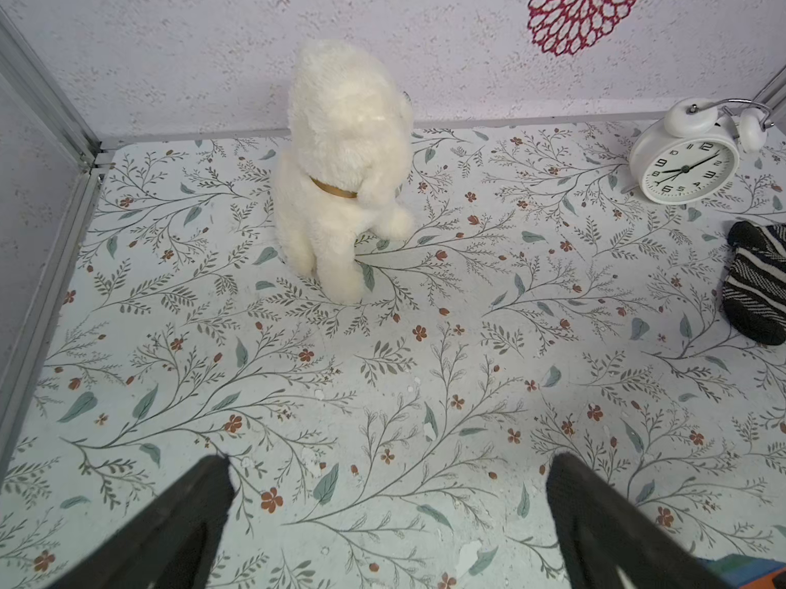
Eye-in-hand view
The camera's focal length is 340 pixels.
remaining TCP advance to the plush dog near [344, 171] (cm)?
It's 22.6cm.
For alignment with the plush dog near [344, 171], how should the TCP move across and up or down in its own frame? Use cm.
It's 4.3cm to the left and 3.4cm up.
